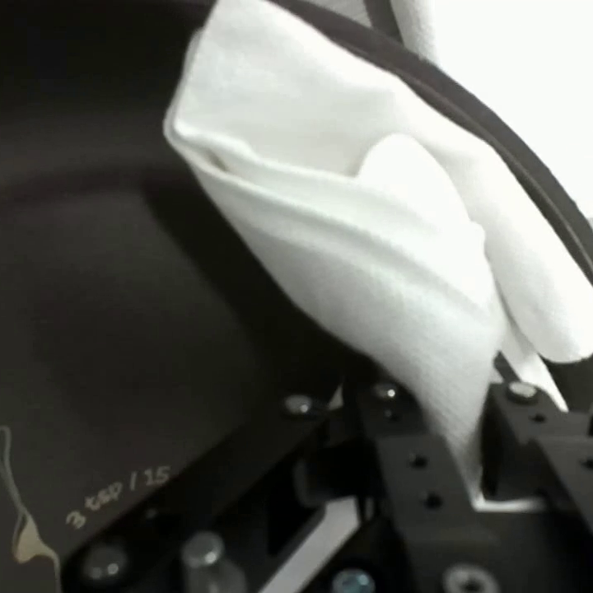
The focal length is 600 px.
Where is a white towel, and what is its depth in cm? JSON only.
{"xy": [379, 208], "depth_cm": 12.8}
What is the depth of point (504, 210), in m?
0.143
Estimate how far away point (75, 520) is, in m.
0.190
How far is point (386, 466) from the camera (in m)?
0.097
